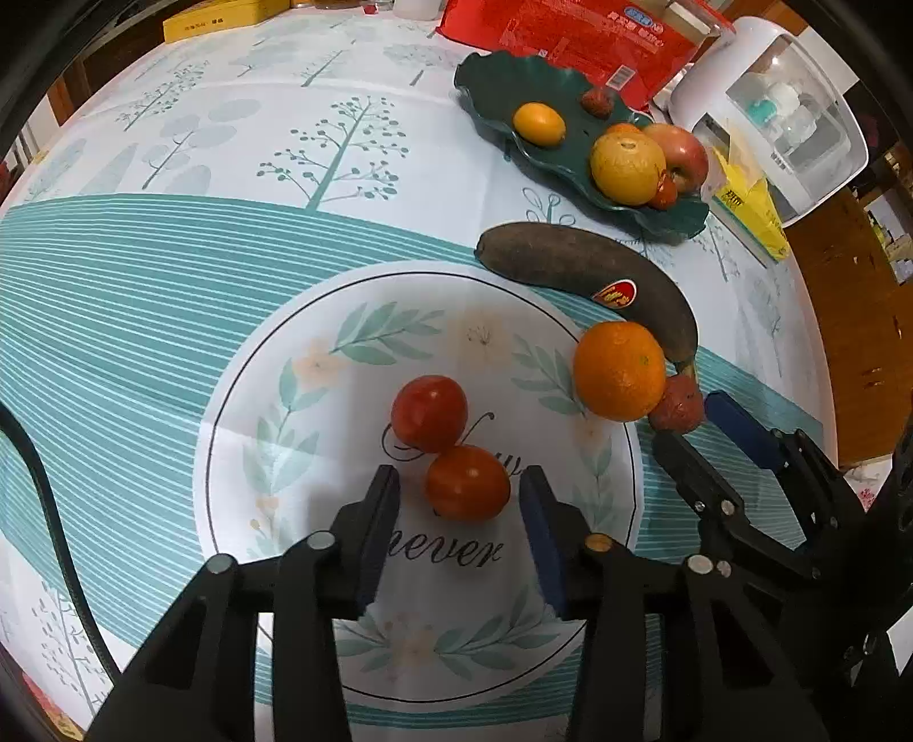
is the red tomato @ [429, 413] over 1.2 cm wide Yes
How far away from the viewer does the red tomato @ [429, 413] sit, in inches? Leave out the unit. 4.6
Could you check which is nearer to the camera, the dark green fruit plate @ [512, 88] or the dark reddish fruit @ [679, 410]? dark reddish fruit
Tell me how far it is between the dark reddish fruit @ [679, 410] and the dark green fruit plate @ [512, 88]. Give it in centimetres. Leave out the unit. 28.7
